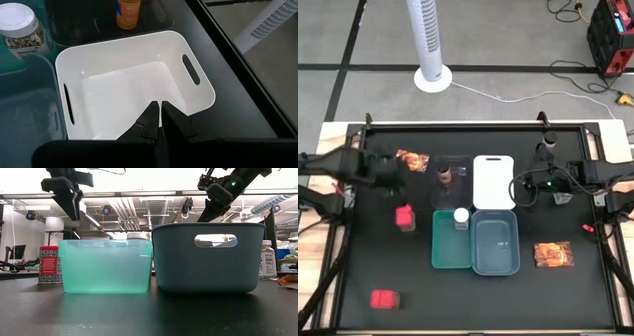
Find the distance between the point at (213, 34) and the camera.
As far as I can tell, the point at (213, 34) is 38.9 cm from the camera.
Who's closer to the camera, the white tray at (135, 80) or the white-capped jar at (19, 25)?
Between the white tray at (135, 80) and the white-capped jar at (19, 25), the one that comes first in depth is the white-capped jar.
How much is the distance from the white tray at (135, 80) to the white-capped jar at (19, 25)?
Going straight from the white tray at (135, 80) to the white-capped jar at (19, 25) covers 18.0 cm.
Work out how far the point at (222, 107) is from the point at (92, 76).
The 3D distance between the point at (222, 107) and the point at (92, 76) comes to 25.9 cm.
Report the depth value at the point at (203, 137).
Looking through the camera, the point at (203, 137) is about 6.0 cm away.
